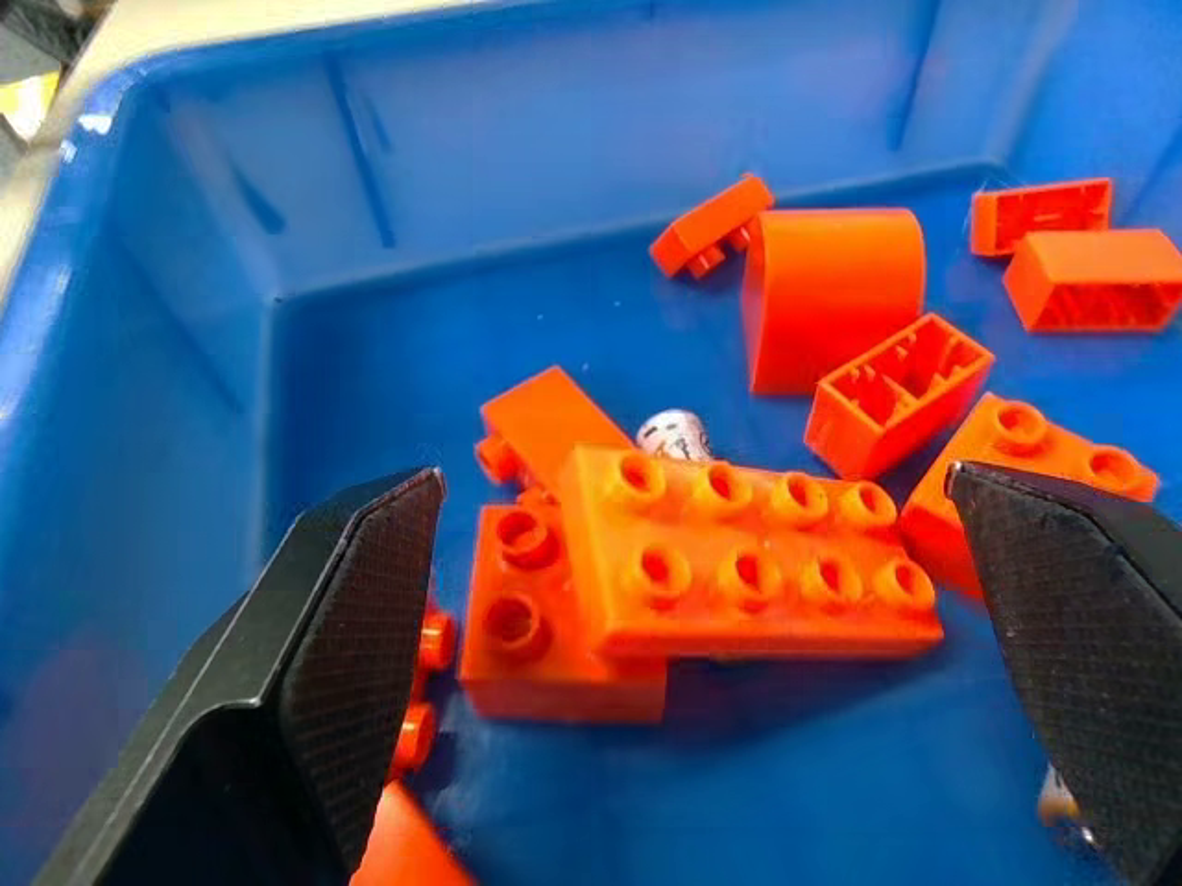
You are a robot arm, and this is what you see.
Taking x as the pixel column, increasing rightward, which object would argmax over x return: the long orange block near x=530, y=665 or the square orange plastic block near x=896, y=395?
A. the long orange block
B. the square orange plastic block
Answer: B.
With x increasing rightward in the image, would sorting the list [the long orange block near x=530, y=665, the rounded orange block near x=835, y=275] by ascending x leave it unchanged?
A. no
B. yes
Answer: B.
